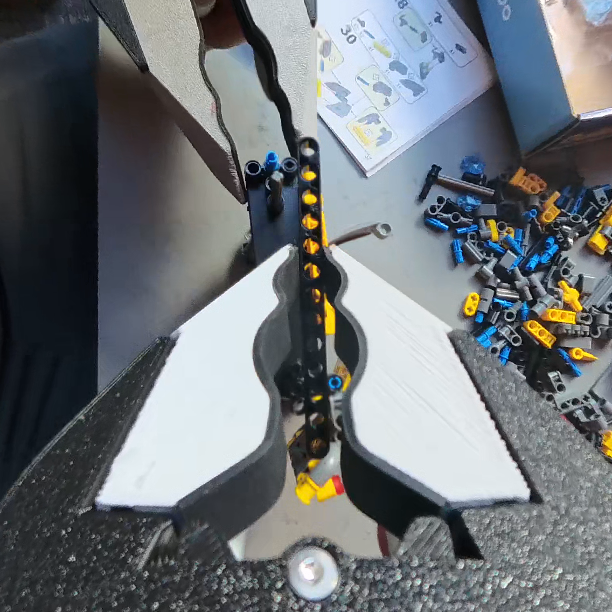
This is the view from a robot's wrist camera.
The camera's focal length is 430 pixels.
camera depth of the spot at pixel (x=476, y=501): 6.4 cm
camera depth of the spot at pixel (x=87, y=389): 38.4 cm
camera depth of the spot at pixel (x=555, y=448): 7.1 cm
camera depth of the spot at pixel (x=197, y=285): 28.4 cm
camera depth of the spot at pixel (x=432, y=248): 29.4 cm
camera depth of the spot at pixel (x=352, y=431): 7.5 cm
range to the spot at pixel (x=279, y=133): 29.3 cm
